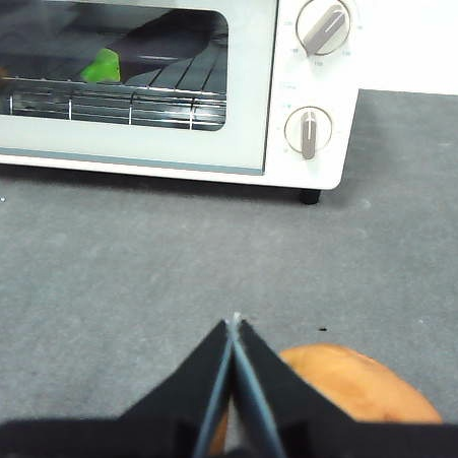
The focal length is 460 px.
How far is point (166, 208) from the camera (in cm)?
40.0
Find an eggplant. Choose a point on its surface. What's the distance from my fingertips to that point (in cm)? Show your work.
Where the fingertips would meet: at (234, 330), depth ≈ 13.4 cm
Eggplant: at (102, 68), depth ≈ 35.0 cm
Ahead = object depth - fingertip depth = 35.0 - 13.4 = 21.6 cm
Right of the fingertips ≈ -10.1 cm
Down from the fingertips ≈ -15.8 cm
Total distance = sqrt(ahead^2 + right^2 + down^2) = sqrt(21.6^2 + (-10.1)^2 + (-15.8)^2) = 28.6 cm
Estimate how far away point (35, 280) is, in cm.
31.5
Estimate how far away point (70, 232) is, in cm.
36.3
